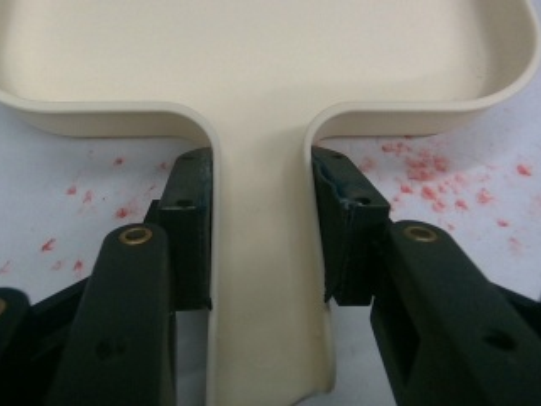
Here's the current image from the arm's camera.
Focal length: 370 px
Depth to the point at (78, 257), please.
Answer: 9.7 cm
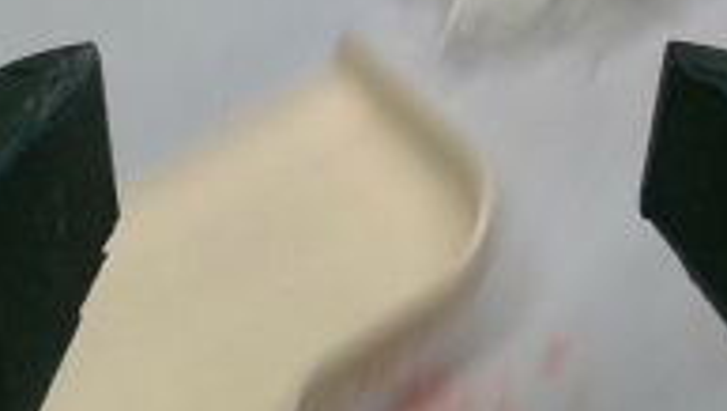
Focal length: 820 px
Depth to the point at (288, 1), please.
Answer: 28.2 cm
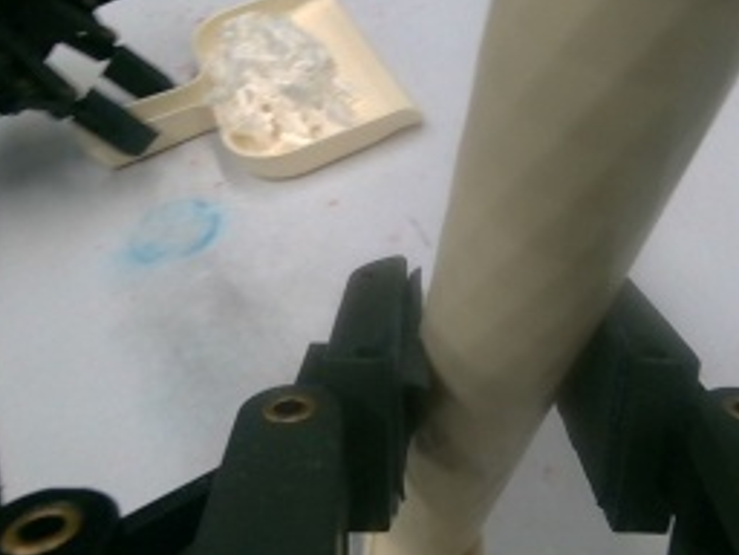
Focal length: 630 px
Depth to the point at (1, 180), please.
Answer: 40.7 cm
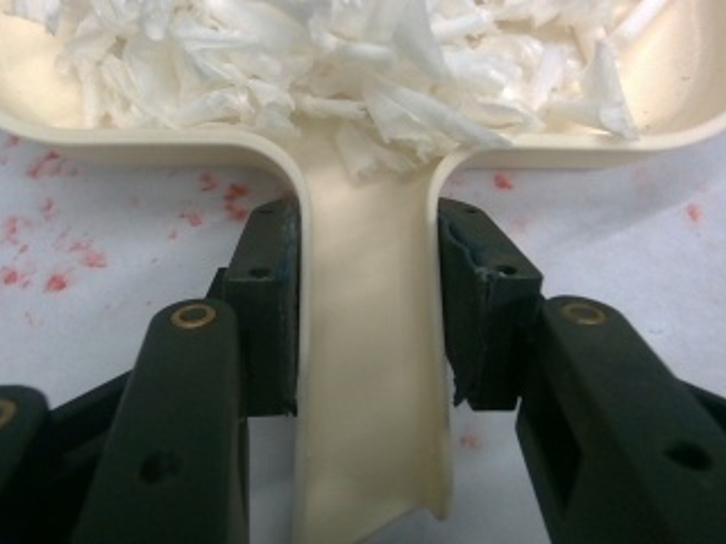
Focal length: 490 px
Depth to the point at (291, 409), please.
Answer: 7.4 cm
